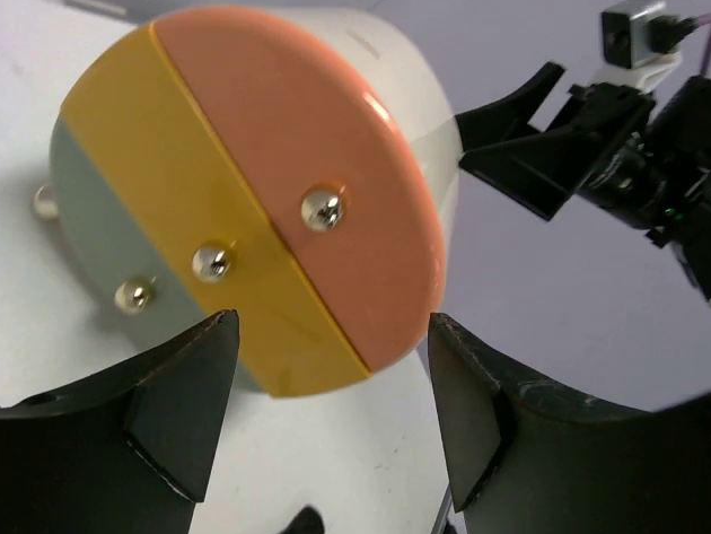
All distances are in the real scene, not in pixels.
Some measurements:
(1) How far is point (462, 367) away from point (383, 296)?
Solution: 0.137m
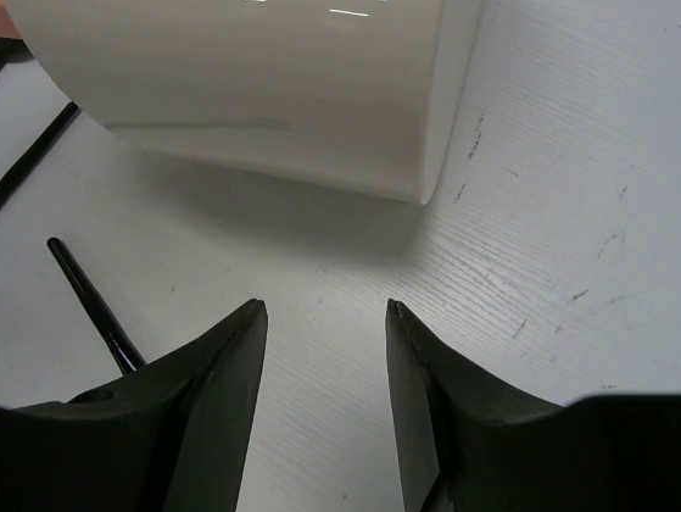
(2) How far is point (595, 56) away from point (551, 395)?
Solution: 0.244m
